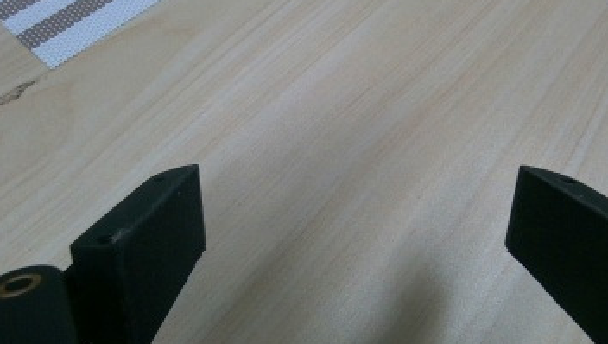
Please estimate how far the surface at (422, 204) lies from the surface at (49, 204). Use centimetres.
about 13.0 centimetres
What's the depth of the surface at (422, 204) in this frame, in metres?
about 0.133 metres
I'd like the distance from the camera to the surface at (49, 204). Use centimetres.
about 13.2 centimetres
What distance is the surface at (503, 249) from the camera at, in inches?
about 5.0 inches
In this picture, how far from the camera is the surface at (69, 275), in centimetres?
about 6.5 centimetres
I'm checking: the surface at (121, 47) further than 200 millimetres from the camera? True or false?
false
